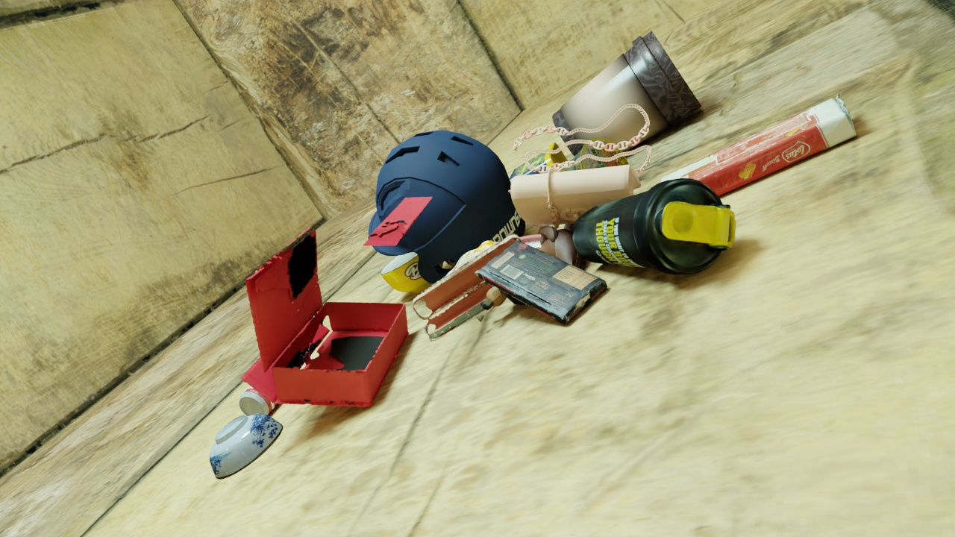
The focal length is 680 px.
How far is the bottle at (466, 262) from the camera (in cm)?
101.3
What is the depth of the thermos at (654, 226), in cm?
74.1
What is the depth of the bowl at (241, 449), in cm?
97.9
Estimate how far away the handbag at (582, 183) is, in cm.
91.4
